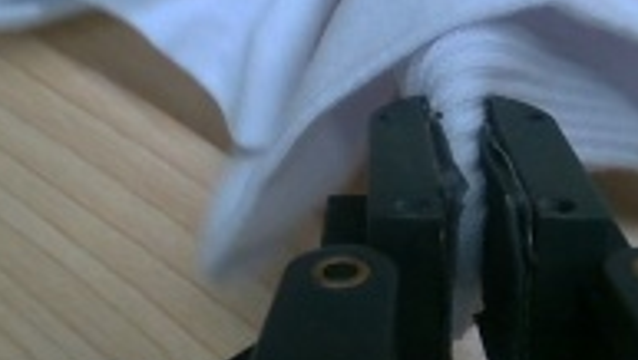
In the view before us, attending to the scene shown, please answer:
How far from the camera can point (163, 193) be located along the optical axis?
18.5 centimetres

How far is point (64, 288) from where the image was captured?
181 millimetres

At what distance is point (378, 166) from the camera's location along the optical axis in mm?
87

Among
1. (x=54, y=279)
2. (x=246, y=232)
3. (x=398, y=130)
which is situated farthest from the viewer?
(x=54, y=279)

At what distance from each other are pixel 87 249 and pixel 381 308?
0.132m

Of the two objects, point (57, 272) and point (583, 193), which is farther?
point (57, 272)

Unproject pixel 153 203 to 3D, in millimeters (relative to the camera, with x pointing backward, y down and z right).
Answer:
(-184, 5, -40)

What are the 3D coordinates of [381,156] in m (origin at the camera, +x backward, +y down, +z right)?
(-0.090, -0.003, 0.008)

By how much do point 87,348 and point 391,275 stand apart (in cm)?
12.3

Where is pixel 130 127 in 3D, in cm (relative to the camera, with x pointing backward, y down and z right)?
(-19.2, -1.4, -4.8)

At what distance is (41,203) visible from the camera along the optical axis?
18.9 centimetres

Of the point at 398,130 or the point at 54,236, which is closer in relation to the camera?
the point at 398,130

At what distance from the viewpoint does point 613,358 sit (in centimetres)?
7.0

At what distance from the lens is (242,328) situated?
0.562 feet

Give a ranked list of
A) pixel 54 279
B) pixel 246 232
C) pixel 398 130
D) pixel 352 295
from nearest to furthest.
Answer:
pixel 352 295 < pixel 398 130 < pixel 246 232 < pixel 54 279

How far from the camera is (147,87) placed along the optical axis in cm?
19.5

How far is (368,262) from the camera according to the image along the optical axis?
7.4cm

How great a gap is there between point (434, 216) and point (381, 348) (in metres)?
0.019

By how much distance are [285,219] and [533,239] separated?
0.086 m

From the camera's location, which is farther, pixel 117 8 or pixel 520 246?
pixel 117 8

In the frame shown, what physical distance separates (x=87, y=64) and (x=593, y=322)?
0.534 ft

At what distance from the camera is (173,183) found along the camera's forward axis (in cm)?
18.5

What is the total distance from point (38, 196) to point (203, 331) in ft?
0.185
